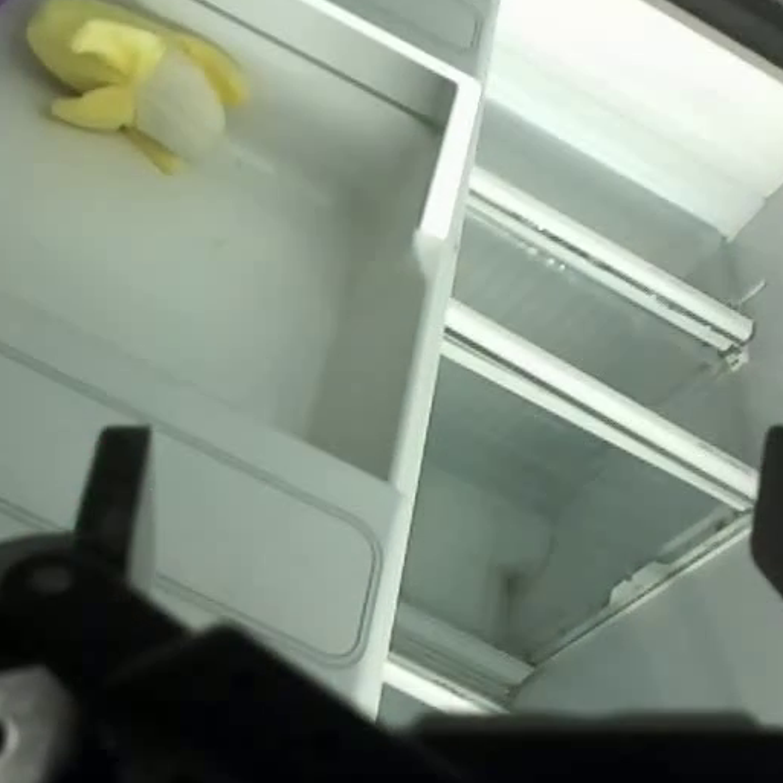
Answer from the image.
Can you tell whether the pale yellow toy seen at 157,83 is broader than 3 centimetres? Yes.
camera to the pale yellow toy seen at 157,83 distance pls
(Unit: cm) 61.8
